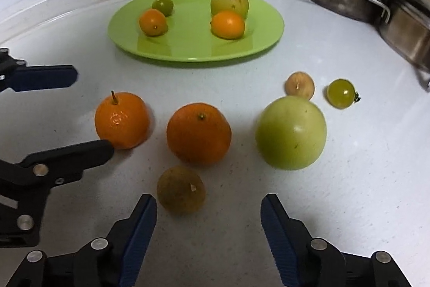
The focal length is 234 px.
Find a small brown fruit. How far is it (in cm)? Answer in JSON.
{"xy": [180, 189], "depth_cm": 12.4}
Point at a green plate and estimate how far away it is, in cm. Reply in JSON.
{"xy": [254, 42], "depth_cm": 22.8}
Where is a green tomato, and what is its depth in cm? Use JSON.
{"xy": [340, 93], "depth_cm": 18.3}
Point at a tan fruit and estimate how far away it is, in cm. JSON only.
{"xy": [299, 84], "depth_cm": 18.2}
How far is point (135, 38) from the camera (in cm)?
23.4
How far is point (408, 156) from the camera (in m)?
0.17
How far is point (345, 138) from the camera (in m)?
0.18
